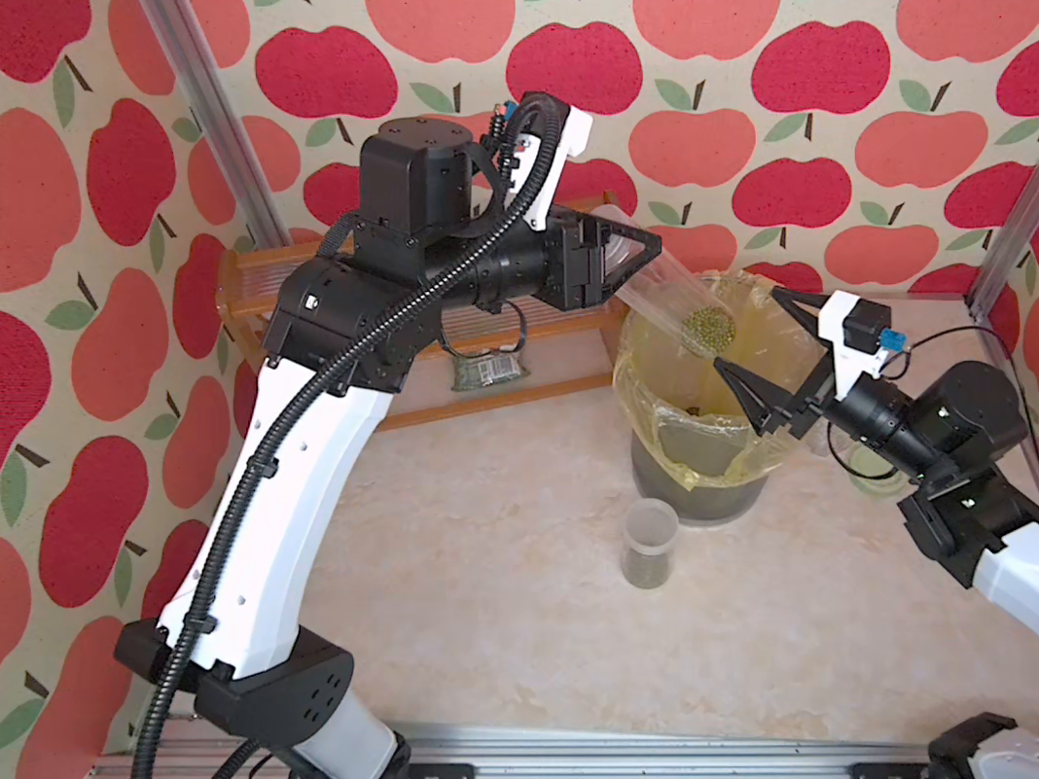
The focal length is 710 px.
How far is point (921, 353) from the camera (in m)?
0.571
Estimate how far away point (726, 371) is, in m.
0.629
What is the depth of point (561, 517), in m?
0.968
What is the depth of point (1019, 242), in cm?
114.8
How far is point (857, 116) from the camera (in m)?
1.016
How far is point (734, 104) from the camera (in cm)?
101.0
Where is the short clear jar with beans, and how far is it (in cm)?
(650, 545), 82.2 cm
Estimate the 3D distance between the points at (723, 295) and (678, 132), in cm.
29.5
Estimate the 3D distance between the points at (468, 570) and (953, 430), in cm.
62.8
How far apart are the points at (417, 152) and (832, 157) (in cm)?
82.4
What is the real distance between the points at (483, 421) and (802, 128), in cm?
63.6
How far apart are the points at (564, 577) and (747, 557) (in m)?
0.242
